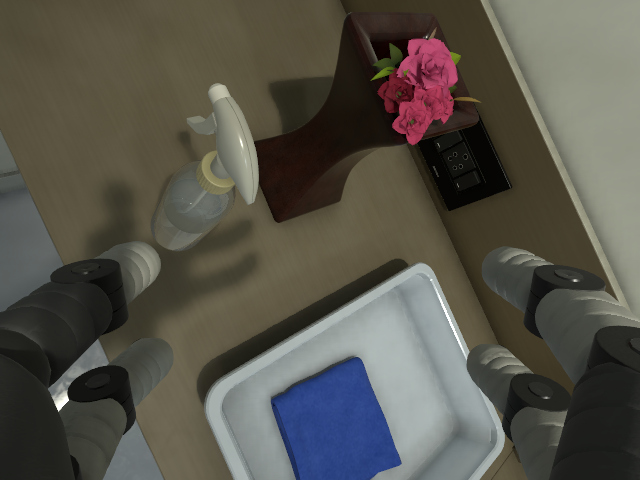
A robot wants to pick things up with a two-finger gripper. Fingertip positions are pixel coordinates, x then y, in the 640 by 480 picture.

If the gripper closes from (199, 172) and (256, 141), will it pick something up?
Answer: Yes

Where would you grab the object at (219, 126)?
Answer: [[188, 164], [259, 134]]

